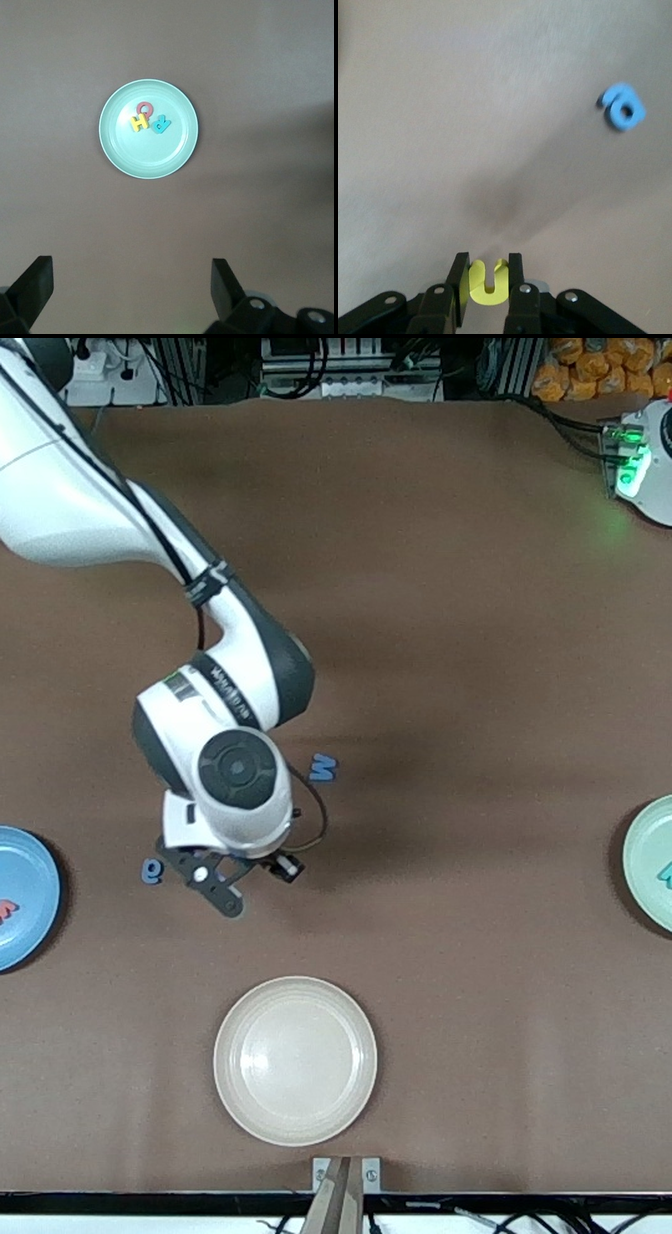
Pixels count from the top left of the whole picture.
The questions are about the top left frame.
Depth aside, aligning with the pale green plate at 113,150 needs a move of 66 mm to the left and 68 mm up.
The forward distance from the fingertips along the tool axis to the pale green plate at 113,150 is 409 mm.
